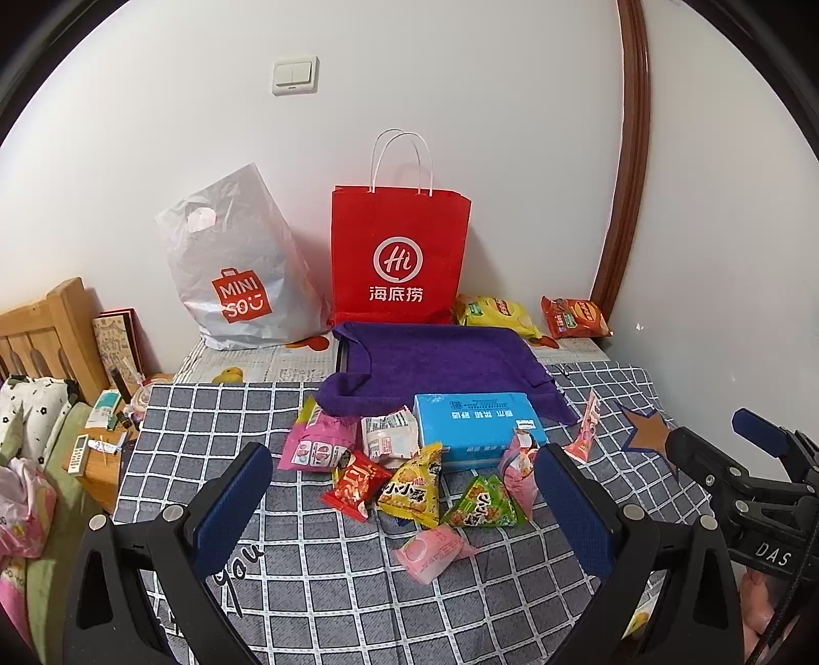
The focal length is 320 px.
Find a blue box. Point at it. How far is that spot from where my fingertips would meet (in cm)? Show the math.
Where the fingertips would meet: at (403, 437), depth ~ 13.1 cm
Blue box: at (473, 425), depth ~ 35.0 cm
Forward = object depth - fingertip depth = 35.0 - 13.1 = 21.9 cm
Right of the fingertips ~ 8.1 cm
Down from the fingertips ~ 4.6 cm
Total distance = sqrt(forward**2 + right**2 + down**2) = sqrt(21.9**2 + 8.1**2 + 4.6**2) = 23.8 cm
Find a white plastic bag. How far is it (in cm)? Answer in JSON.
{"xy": [240, 271], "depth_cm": 43.6}
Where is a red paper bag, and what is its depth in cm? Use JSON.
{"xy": [396, 241], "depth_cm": 49.9}
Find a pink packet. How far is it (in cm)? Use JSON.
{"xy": [430, 550], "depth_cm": 25.0}
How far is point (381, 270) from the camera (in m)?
0.530
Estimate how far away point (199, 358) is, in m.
0.495
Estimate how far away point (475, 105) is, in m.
0.479
